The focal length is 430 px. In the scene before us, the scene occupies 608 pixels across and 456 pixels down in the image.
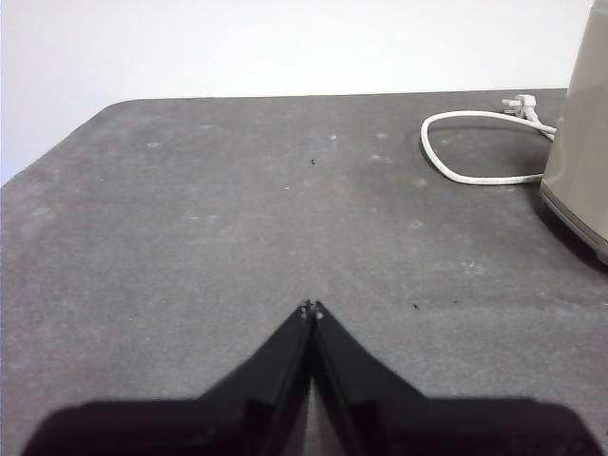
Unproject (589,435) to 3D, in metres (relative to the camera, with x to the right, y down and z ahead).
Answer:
(0.034, 0.026, 0.053)

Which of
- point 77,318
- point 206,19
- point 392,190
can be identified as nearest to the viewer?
point 77,318

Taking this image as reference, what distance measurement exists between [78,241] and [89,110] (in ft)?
1.515

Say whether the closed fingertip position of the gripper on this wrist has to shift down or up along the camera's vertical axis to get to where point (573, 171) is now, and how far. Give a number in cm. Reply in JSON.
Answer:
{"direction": "up", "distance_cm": 7.2}

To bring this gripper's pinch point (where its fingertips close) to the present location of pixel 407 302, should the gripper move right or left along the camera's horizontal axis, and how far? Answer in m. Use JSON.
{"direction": "right", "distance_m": 0.069}

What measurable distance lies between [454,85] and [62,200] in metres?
0.630

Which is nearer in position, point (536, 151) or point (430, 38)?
point (536, 151)

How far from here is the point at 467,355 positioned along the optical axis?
0.268 meters

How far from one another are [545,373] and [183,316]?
0.766 ft

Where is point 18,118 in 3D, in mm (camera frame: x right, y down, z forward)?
(-505, -191, 747)

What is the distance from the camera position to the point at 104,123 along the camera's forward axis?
2.165 ft

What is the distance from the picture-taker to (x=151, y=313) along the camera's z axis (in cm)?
30.6

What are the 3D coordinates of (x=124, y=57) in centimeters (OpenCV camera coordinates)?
(-30.5, -28.1, 71.1)

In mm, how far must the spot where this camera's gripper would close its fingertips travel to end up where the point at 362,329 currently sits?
165

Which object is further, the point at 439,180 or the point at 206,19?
the point at 206,19

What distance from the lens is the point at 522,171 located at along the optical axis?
0.482 meters

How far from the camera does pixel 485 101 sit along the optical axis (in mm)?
695

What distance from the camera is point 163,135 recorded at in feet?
1.989

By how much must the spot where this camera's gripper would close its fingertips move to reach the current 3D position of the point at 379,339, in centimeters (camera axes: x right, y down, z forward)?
(4.5, 4.5, 14.8)

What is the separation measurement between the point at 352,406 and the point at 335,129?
0.562 m

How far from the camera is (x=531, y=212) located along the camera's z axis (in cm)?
40.8

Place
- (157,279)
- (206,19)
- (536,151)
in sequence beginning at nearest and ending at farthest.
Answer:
(157,279) → (536,151) → (206,19)

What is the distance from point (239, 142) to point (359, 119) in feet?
0.612

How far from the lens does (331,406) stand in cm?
9.1

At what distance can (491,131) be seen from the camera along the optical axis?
0.585 meters

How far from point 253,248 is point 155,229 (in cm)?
10.0

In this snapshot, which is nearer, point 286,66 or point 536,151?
point 536,151
